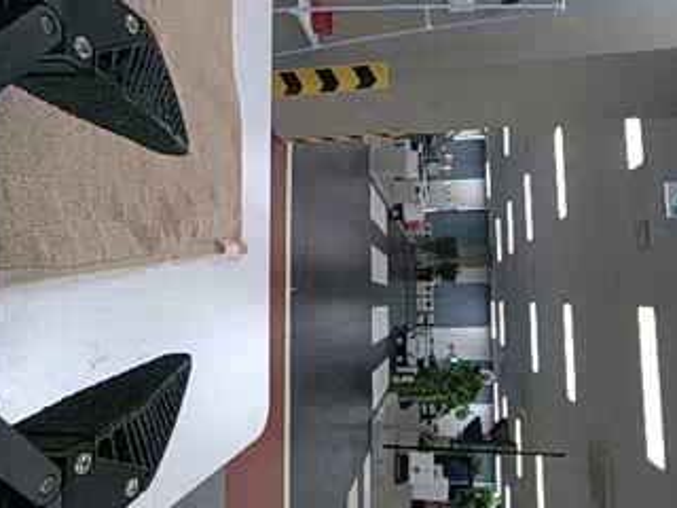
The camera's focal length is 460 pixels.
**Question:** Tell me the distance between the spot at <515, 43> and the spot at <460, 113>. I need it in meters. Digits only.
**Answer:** 0.57

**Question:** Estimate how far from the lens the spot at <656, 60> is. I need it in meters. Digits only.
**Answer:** 2.01

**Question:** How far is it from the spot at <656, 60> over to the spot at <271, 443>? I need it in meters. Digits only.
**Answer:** 2.91

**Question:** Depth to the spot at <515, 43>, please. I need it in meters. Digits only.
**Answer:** 2.07

